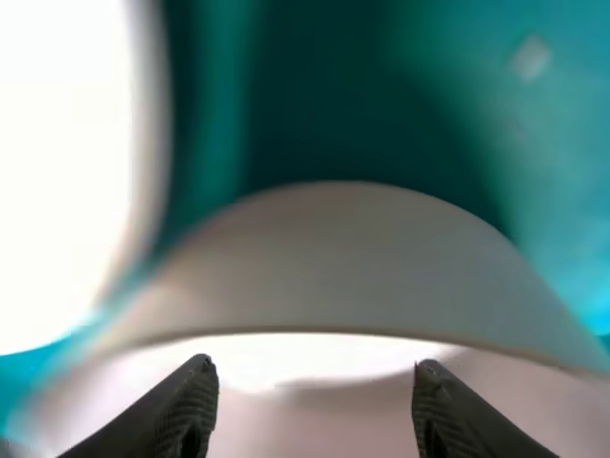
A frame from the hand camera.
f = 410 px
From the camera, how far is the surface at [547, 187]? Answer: approximately 8.6 centimetres
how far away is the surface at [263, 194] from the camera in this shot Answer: approximately 9.2 centimetres
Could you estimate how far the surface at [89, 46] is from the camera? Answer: approximately 7.1 centimetres
